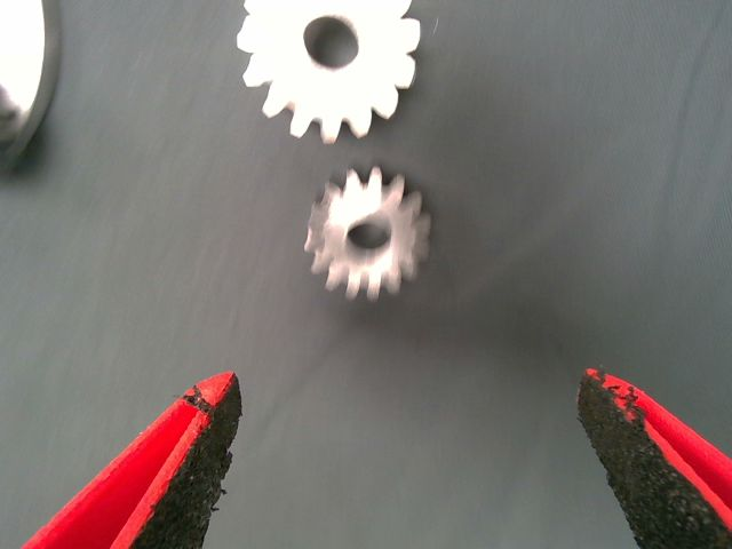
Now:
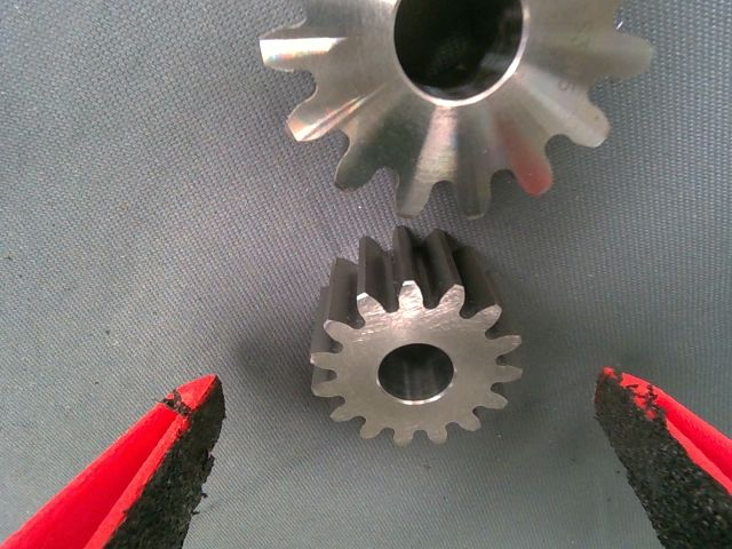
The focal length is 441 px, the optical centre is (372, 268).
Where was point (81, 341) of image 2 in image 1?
[175, 283]
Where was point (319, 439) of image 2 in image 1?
[335, 333]
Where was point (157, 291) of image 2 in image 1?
[216, 238]
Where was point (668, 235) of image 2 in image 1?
[515, 137]
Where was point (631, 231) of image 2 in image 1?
[491, 140]
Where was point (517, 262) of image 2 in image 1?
[428, 175]
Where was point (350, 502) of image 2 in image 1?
[369, 385]
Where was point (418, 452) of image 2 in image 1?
[405, 332]
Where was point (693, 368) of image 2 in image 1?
[572, 228]
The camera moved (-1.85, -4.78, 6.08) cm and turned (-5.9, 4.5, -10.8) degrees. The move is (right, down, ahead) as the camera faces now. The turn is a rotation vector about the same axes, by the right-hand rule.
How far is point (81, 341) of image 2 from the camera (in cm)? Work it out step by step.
In image 1: (175, 283)
Lens distortion: small
Without the rotation = (175, 283) rotated by (5.9, -4.5, 10.8) degrees = (136, 195)
Disparity in y = 195 - 341 = -146 px
Pixels from centre = 195 - 268 = -73 px
Depth = (focal length * move down - pixels from centre * move ahead) / disparity = (441 * (-4.78) - (-73) * 6.08) / (-146) = (-2107.98 - (-443.84)) / (-146) = -1664.14 / (-146) = 11.4 cm
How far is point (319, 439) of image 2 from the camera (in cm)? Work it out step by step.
In image 1: (335, 333)
Lens distortion: small
Without the rotation = (335, 333) rotated by (5.9, -4.5, 10.8) degrees = (293, 276)
Disparity in y = 276 - 439 = -163 px
Pixels from centre = 276 - 268 = 8 px
Depth = (focal length * move down - pixels from centre * move ahead) / disparity = (441 * (-4.78) - 8 * 6.08) / (-163) = (-2107.98 - 48.64) / (-163) = -2156.62 / (-163) = 13.2 cm
